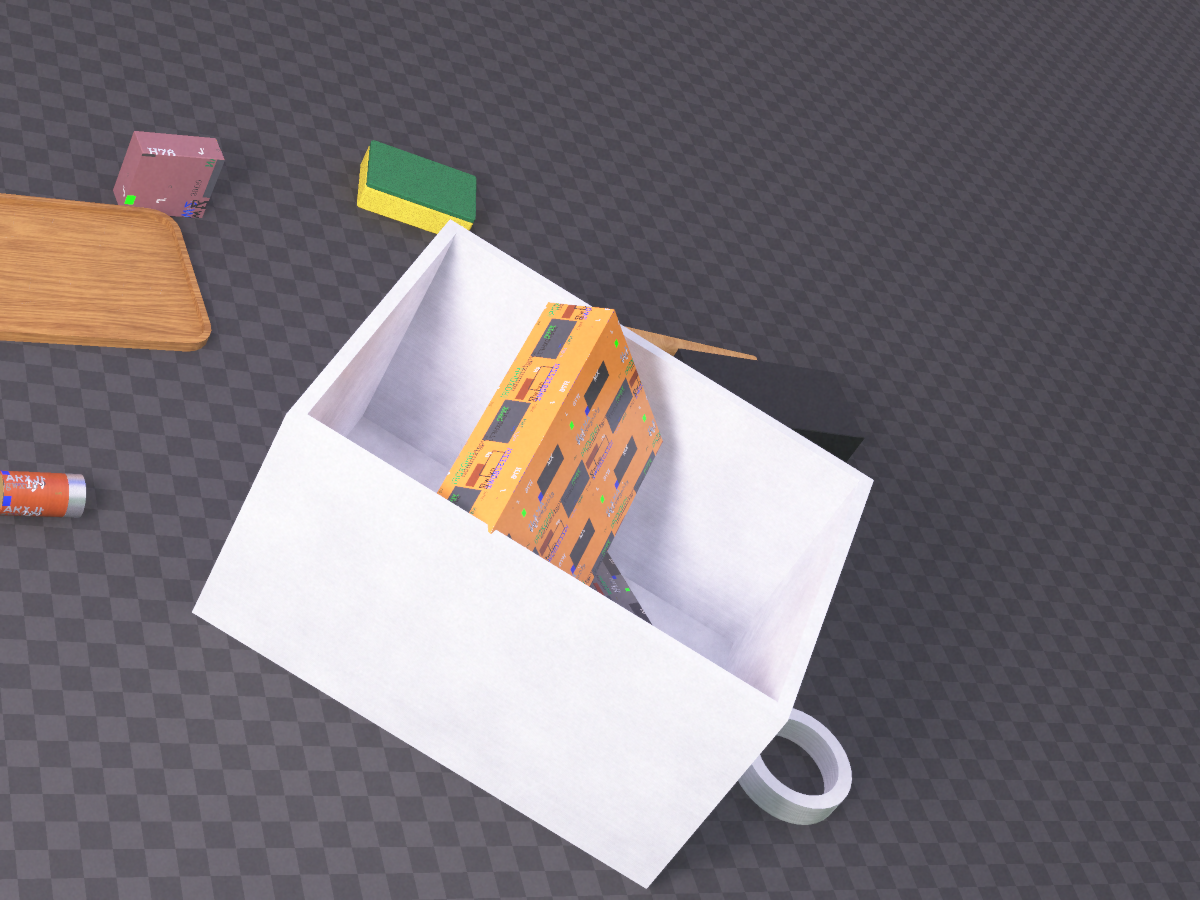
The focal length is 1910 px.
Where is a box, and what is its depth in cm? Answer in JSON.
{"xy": [169, 173], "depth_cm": 169.1}
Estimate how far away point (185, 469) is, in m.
1.527
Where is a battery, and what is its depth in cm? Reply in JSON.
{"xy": [42, 494], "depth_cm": 140.7}
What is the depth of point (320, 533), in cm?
134.5
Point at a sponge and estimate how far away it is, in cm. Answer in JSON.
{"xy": [415, 189], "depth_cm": 186.7}
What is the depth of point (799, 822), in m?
1.552
